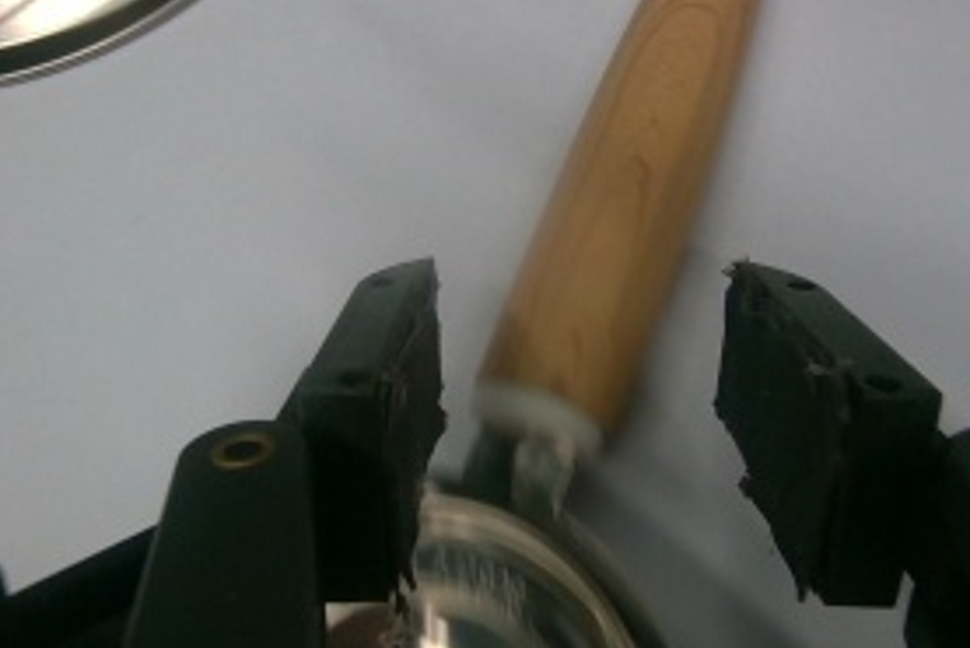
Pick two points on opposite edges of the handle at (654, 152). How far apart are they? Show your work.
Actual size ≈ 2.2 cm
Edges: (583, 125), (707, 172)
Size in the image = √((707 - 583)² + (172 - 125)²) = 133 px
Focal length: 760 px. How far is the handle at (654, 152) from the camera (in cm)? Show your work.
Distance = focal length · actual size / size in the image = 760 · 2.2 / 133 = 12.6 cm
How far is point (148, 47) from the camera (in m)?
0.170
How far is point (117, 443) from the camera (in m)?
0.131
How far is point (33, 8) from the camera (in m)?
0.174
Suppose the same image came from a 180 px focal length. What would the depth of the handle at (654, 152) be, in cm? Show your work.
Distance = focal length · actual size / size in the image = 180 · 2.2 / 133 = 3.0 cm
